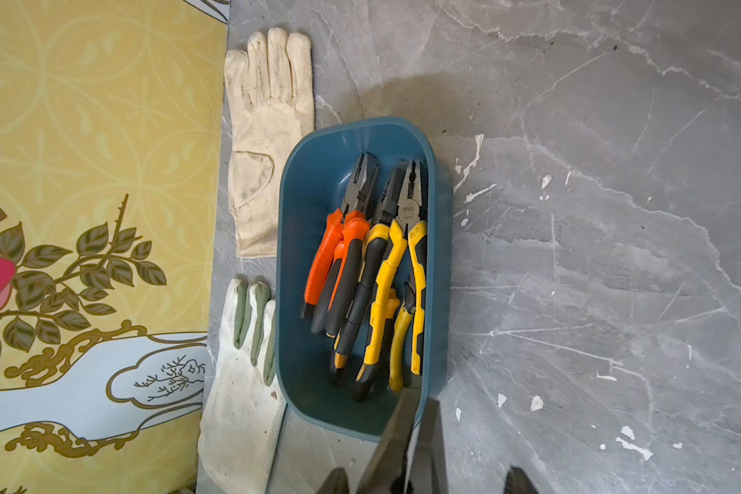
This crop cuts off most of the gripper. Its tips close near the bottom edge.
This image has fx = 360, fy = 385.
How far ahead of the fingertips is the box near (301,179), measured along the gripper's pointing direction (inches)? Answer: 10.9 inches.
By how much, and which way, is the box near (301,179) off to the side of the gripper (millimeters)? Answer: Left by 112 millimeters.
